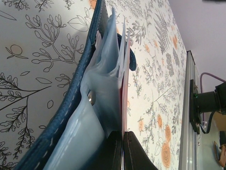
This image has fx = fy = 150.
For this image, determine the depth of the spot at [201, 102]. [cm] 45.4
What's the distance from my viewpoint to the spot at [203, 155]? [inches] 18.0
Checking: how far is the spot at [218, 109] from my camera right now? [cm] 43.1
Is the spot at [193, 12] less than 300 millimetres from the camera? No.
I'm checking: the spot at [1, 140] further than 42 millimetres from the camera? Yes.
